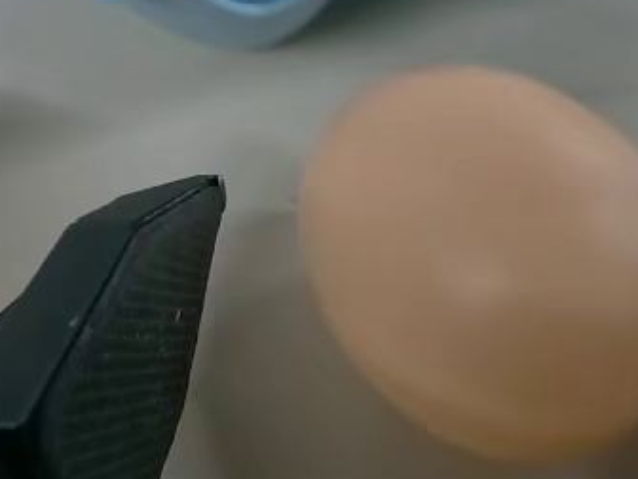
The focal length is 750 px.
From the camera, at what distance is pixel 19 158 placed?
0.412 ft

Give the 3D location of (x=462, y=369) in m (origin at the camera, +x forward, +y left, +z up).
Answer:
(0.079, -0.015, -0.014)

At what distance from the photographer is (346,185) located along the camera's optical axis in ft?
0.29

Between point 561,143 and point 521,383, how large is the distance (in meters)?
0.03

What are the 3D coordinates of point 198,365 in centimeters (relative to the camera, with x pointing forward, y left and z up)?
(9.8, 1.5, -1.5)

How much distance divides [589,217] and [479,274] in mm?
14

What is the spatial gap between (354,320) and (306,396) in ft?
0.04

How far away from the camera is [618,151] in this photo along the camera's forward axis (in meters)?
0.09

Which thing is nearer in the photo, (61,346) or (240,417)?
(61,346)

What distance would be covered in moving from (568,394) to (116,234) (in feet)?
0.16

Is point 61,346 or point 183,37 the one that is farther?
point 183,37

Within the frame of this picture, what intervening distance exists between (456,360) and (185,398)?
0.03 meters

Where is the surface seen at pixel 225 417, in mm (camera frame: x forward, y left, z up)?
(95, 11, -21)

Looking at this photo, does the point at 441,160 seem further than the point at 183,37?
No

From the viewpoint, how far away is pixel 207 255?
0.10 meters

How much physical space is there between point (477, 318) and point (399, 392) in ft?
0.04

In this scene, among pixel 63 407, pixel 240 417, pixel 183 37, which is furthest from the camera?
pixel 183 37

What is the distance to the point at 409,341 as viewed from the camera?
0.08 metres

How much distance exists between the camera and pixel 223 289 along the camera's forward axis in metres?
0.10

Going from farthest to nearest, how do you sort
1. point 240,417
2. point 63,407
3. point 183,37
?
point 183,37 > point 240,417 > point 63,407

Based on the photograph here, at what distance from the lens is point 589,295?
7.8 centimetres

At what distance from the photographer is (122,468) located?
0.07m

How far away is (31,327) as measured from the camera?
0.07 meters
